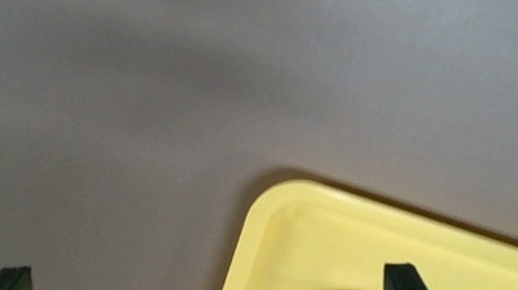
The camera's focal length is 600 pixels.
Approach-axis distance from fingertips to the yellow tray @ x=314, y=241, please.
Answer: 9.7 in
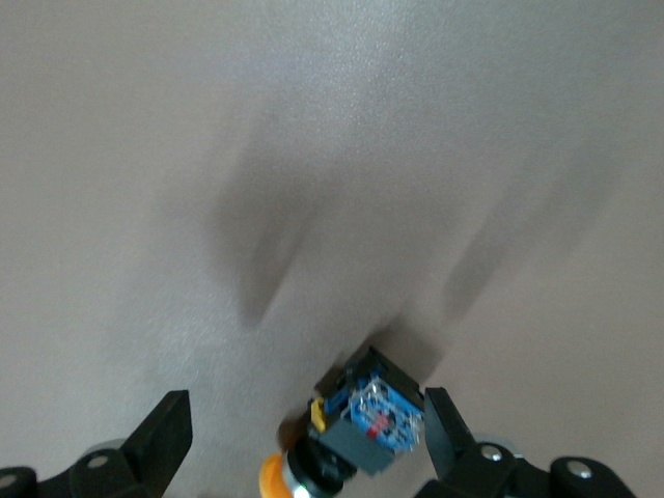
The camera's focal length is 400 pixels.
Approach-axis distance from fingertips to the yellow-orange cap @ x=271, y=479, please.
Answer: 0.5 in
